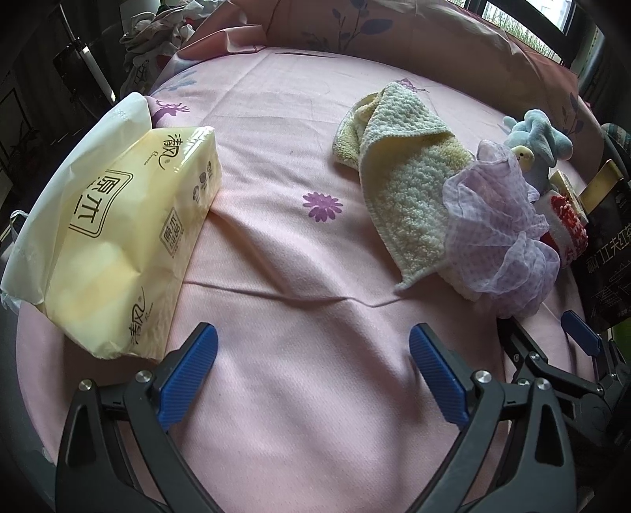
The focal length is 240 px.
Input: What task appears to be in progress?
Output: Possibly picking up or sorting household items with a gripper
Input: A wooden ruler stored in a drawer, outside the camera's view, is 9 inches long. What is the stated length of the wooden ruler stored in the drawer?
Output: 9 inches
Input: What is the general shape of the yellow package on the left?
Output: Roughly a rectangular block
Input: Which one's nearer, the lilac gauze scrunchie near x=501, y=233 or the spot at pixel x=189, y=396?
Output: the spot at pixel x=189, y=396
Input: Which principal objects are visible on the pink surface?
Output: Yellow package, folded cloth, lilac gauzy fabric, blue plush toy, dark box
